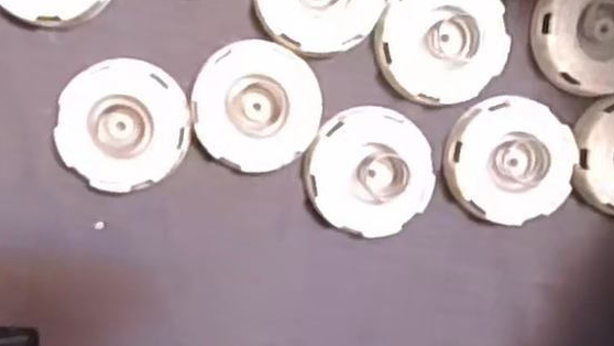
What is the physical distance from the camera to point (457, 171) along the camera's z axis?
0.422 meters

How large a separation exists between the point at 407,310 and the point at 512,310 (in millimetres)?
55

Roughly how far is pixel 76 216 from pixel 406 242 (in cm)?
16.7

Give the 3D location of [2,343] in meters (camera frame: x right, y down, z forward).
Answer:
(-0.145, 0.081, 0.406)

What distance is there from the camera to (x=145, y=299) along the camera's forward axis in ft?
1.411

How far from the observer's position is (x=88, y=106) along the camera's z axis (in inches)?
15.84

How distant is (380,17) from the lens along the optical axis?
1.355 feet

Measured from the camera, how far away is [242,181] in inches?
16.88

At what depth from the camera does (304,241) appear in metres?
0.434

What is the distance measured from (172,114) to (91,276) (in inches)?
3.65

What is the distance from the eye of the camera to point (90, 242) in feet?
1.402

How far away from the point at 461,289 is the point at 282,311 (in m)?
0.093

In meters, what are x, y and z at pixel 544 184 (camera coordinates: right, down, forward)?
(0.118, 0.006, 0.423)

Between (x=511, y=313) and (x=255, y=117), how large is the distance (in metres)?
0.167

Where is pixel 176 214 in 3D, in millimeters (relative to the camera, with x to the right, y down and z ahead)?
(-65, 21, 426)

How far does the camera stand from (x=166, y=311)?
43.0 centimetres

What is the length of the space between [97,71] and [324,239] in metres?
0.139

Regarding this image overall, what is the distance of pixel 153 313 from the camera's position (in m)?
0.430
